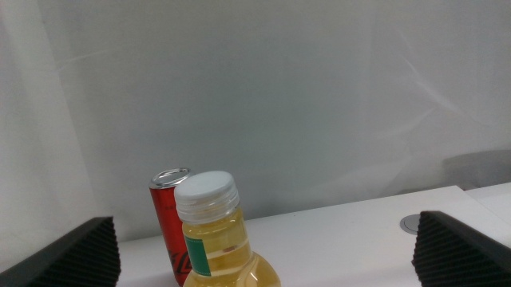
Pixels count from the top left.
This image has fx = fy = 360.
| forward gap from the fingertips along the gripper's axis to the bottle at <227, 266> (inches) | 3.1 |
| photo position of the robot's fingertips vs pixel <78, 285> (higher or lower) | higher |
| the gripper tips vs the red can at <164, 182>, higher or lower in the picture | lower |
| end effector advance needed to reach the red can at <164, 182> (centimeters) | 28.6 |
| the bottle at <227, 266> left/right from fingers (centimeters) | left by 2.2 |
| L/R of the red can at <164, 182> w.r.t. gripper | left |
